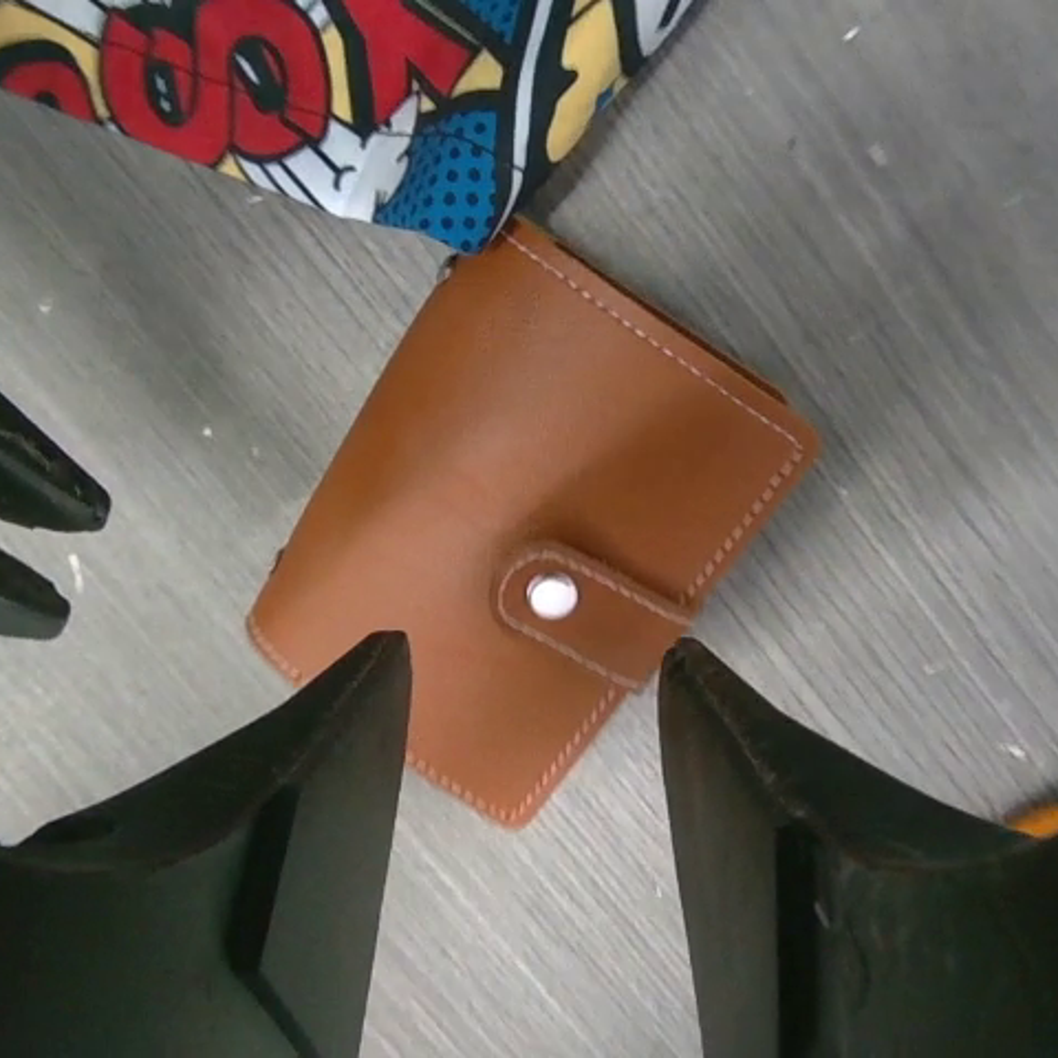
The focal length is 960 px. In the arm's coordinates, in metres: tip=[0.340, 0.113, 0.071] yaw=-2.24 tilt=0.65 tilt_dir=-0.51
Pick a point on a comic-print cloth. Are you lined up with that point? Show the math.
Comic-print cloth: at (327, 69)
Where the gripper would land if lowered vertically: (546, 606)
Error right in the picture: about -0.044 m
Error up in the picture: about 0.098 m
Picture right, in the arm's axes = (cos(yaw), sin(yaw)) = (cos(-2.24), sin(-2.24)) = (-0.620, -0.784)
Picture up, in the arm's axes = (-sin(yaw), cos(yaw)) = (0.784, -0.620)
Move = error right * picture right + error up * picture up = -0.044 * (-0.620, -0.784) + 0.098 * (0.784, -0.620) = (0.104, -0.026) m
Goal = tip + move = (0.340, 0.113) + (0.104, -0.026) = (0.444, 0.087) m
Length of the move = sqrt(0.104^2 + (-0.026)^2) = 0.107 m
Lined up (within 0.02 m)? 0.107 >= 0.02, so no
